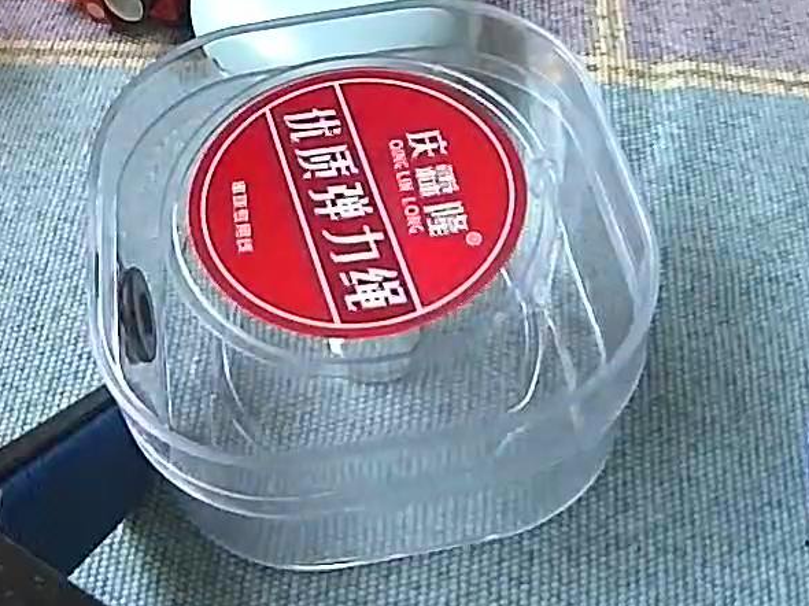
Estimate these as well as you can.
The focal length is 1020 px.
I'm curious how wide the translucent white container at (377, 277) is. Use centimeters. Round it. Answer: I'd put it at 7 cm.
